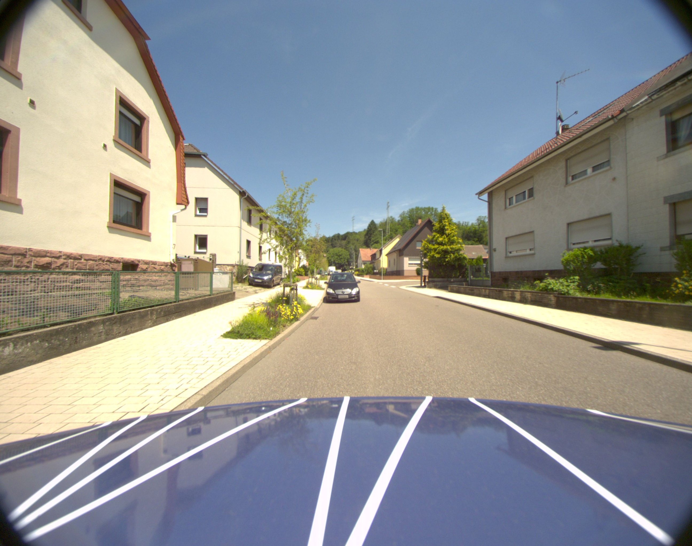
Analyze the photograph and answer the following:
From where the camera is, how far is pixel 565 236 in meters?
11.7

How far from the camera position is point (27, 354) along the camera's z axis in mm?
3482

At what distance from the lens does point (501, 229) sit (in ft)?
52.4

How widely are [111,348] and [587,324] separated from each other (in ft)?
37.8

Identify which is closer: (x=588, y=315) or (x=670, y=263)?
(x=588, y=315)

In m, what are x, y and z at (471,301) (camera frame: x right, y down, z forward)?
(6.13, 1.27, 11.97)

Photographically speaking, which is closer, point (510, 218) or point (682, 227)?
point (682, 227)

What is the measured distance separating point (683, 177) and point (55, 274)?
18374 mm

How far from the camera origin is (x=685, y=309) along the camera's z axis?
19.0 ft

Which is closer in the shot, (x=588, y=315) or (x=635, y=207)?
(x=588, y=315)

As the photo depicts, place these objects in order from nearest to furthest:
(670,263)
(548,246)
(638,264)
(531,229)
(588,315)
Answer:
(588,315)
(670,263)
(638,264)
(548,246)
(531,229)

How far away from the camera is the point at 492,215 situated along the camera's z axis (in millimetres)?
16826

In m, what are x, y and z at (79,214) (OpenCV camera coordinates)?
(-7.50, -1.72, 6.81)

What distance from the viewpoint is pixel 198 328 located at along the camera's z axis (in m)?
6.53

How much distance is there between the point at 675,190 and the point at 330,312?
40.7ft

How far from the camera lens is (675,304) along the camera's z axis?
6260 millimetres

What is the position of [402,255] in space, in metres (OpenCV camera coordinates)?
(9.31, -3.41, 41.28)

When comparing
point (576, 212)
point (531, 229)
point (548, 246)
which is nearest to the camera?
point (576, 212)

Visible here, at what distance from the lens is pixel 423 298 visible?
47.9ft

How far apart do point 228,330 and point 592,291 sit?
11.8 meters

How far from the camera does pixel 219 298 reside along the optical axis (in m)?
9.58

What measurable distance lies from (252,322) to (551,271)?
565 inches

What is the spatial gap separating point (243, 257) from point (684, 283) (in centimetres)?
2154
